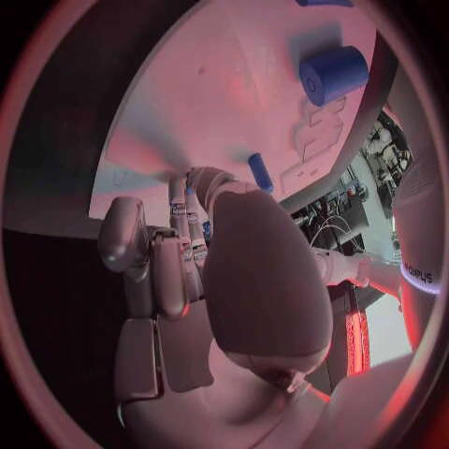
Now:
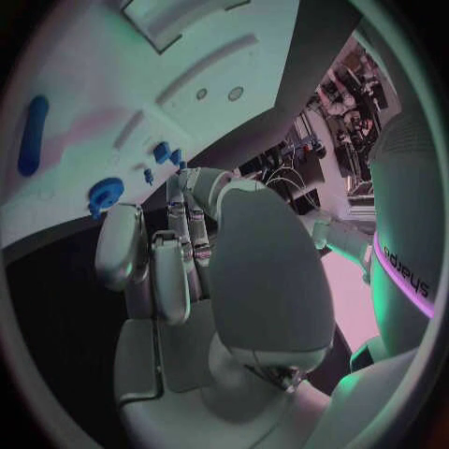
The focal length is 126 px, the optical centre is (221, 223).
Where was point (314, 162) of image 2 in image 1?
[358, 206]
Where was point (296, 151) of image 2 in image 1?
[340, 196]
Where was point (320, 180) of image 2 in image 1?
[364, 223]
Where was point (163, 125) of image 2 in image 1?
[277, 186]
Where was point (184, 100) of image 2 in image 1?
[293, 175]
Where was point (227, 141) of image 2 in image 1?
[297, 195]
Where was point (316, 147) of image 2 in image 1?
[359, 190]
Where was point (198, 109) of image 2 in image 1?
[295, 179]
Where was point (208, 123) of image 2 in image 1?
[295, 185]
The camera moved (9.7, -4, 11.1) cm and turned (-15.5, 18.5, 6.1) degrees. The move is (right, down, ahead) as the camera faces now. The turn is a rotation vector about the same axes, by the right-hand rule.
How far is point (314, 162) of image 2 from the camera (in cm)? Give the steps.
Match in image 1: (358, 206)
Lens distortion: too large to triangulate
Depth by eye ≈ 124.3 cm
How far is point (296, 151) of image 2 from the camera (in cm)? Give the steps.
Match in image 1: (340, 196)
Lens distortion: too large to triangulate
Depth by eye ≈ 130.5 cm
